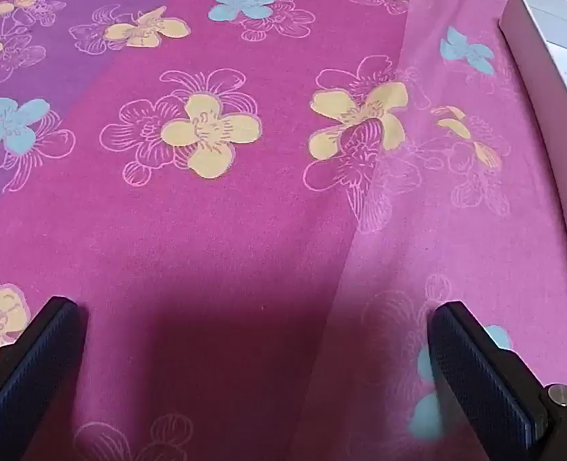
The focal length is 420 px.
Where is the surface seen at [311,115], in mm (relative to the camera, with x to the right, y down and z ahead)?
(11, -45, 159)

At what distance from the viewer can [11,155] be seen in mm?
140

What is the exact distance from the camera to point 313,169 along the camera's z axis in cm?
14.6

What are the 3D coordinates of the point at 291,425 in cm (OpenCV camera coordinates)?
(0.3, 5.2, 10.3)

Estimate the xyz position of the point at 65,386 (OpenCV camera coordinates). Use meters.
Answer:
(-0.061, 0.046, 0.102)

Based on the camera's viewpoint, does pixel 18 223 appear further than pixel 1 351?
Yes

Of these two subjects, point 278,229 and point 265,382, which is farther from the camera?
point 278,229

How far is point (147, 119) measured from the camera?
15.3 cm

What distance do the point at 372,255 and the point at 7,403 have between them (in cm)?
10.9

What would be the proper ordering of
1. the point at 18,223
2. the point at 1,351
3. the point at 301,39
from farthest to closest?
the point at 301,39 → the point at 18,223 → the point at 1,351

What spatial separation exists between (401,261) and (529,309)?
0.05 meters

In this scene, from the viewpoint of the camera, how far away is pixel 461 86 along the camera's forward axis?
0.577 feet

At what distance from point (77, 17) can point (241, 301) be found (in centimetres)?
18.5

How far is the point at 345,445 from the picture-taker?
3.98 inches

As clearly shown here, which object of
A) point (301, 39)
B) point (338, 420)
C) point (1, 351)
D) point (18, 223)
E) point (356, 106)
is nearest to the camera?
point (1, 351)

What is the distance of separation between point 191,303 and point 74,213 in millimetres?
53

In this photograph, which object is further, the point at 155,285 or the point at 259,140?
the point at 259,140

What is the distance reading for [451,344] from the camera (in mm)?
101

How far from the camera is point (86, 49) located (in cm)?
17.5

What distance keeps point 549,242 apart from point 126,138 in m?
0.17

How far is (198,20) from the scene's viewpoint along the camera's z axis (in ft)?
0.62

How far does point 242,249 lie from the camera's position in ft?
0.42

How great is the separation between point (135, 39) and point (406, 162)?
140 mm
